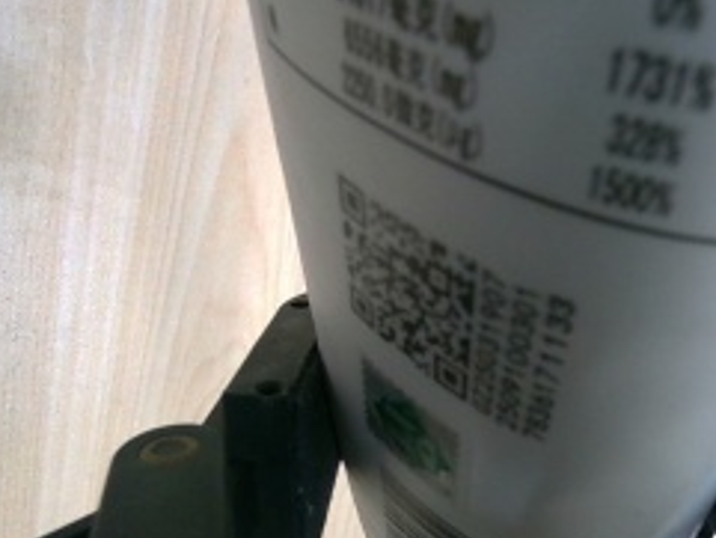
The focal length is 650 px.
Along the camera's viewing axis, point x=108, y=203 is 0.184 m out.
From point x=108, y=203 to point x=194, y=340 it is 0.058 m.
The estimated depth of point x=203, y=393 from the camera is 0.233 m.
